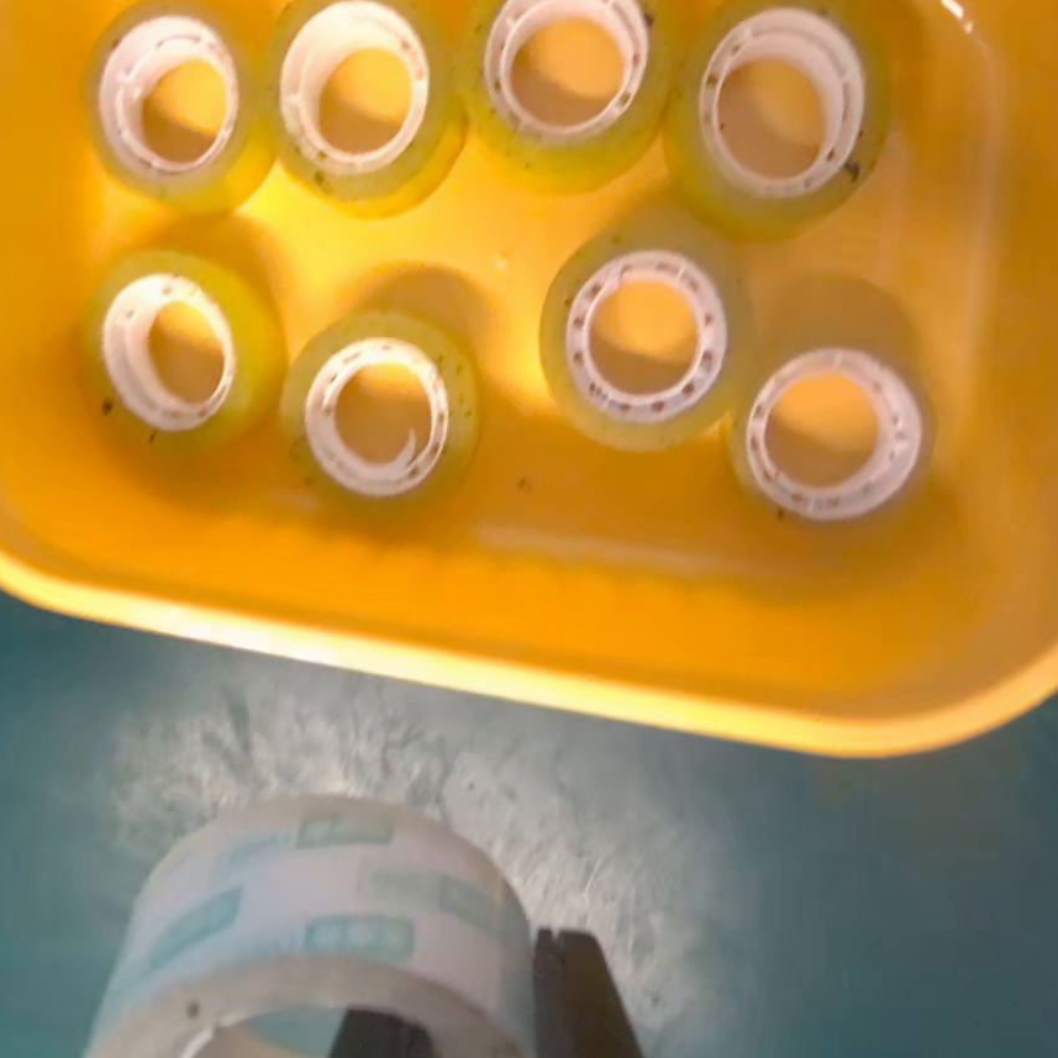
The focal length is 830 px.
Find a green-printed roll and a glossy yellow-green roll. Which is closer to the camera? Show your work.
Green-printed roll: at (179, 31), depth ≈ 19.4 cm
Glossy yellow-green roll: at (796, 21), depth ≈ 17.3 cm
Comparison: 17.3 < 19.4
Closer to the camera: glossy yellow-green roll
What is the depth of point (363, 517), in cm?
21.1
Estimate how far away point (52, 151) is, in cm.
19.5
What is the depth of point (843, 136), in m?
0.175
